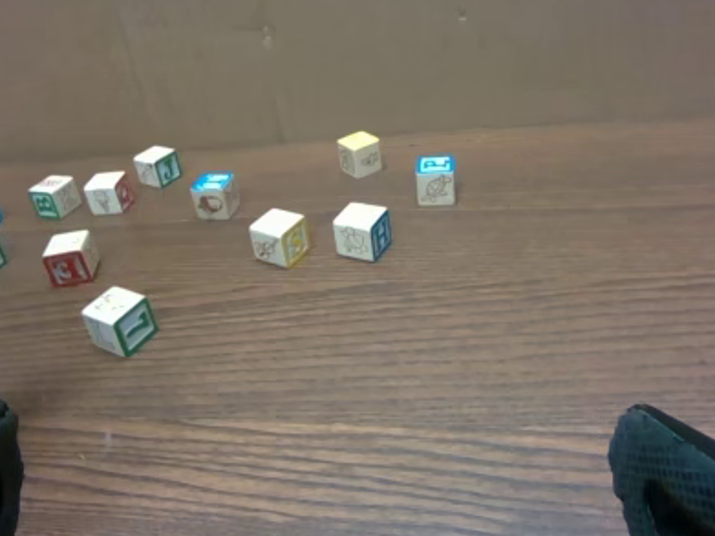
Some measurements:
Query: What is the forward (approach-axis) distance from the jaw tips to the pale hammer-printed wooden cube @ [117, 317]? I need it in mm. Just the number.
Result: 232
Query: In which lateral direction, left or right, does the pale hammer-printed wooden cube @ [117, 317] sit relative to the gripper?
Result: left
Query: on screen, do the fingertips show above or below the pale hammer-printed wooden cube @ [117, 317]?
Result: below
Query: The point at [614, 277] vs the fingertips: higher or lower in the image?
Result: higher
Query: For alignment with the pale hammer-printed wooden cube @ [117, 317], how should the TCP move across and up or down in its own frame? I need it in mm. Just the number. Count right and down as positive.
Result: (-132, 137)
